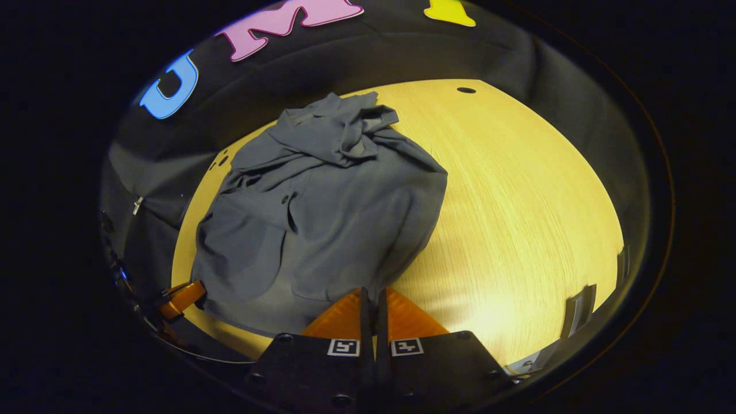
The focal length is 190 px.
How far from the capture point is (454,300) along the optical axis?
5.58 inches

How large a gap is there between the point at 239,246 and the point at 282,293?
0.129 meters

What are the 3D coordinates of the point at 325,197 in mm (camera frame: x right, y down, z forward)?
(-58, -22, 240)

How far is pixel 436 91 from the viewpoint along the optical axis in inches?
14.27

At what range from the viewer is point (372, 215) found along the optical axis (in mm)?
204

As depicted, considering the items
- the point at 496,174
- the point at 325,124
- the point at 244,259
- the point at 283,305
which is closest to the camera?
the point at 283,305

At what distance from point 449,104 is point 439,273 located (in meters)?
0.384

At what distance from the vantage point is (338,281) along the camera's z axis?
172 millimetres

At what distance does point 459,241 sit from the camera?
6.77 inches

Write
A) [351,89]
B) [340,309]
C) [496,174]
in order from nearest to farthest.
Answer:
1. [340,309]
2. [496,174]
3. [351,89]

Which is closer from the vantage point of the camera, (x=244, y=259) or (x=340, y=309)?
(x=340, y=309)

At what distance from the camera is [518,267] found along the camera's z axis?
0.135 metres

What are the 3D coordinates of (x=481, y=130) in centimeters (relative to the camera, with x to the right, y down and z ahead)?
(19.6, -16.1, 24.9)

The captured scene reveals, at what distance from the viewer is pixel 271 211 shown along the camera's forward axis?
228 millimetres

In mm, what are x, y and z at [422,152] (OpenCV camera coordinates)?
(72, -90, 227)

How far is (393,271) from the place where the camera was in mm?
169

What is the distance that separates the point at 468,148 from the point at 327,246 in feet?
0.826

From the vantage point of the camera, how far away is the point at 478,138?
24.0 centimetres

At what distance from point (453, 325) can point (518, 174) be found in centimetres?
22.5

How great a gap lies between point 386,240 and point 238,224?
254 mm

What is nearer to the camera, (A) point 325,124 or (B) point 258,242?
(B) point 258,242

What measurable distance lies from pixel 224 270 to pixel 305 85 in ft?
1.875
